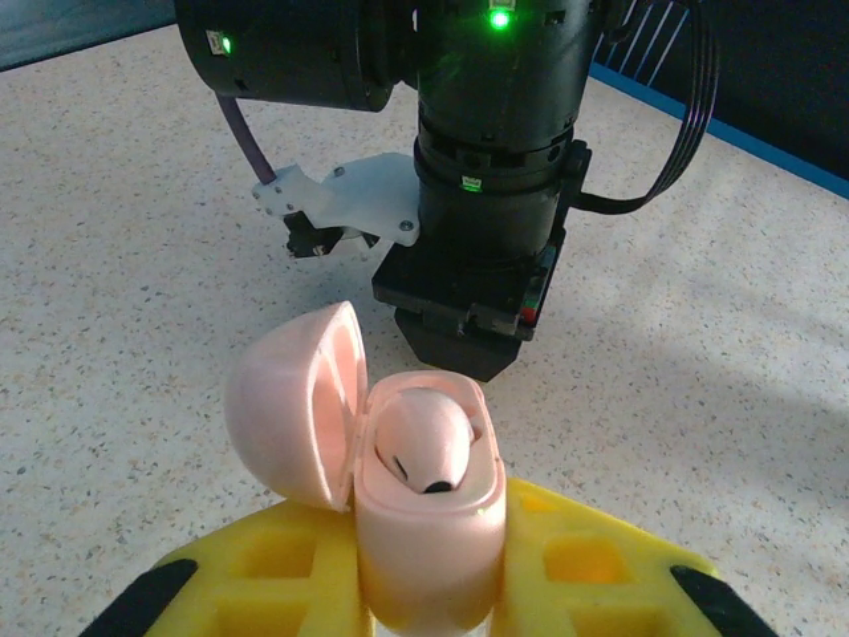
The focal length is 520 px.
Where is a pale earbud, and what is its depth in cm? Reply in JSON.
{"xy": [422, 437], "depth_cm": 6.6}
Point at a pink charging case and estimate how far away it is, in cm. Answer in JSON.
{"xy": [301, 408], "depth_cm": 6.1}
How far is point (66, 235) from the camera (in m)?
0.308
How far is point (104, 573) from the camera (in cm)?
20.5
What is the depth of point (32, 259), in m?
0.293
